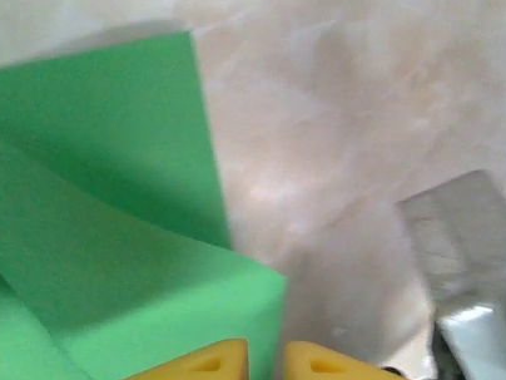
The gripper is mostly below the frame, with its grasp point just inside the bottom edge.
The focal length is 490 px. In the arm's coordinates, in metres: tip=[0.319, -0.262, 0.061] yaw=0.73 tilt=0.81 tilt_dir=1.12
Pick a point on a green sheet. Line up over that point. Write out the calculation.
Green sheet: pixel (60, 294)
Where the gripper would land: (164, 308)
Gap right in the image ≈ -0.022 m
Gap up in the image ≈ 0.008 m
Image right, in the arm's axes = (cos(yaw), sin(yaw)) = (cos(0.73), sin(0.73)) = (0.745, 0.667)
Image up, in the arm's axes = (-sin(yaw), cos(yaw)) = (-0.667, 0.745)
Move = gap right × image right + gap up × image up = -0.022 × (0.745, 0.667) + 0.008 × (-0.667, 0.745) = (-0.022, -0.009) m
Goal = tip + move = (0.319, -0.262) + (-0.022, -0.009) = (0.297, -0.271) m
Length of the move = √((-0.022)² + (-0.009)²) = 0.024 m
Lined up before the move (within 0.02 m)? 0.024 ≥ 0.02, so no
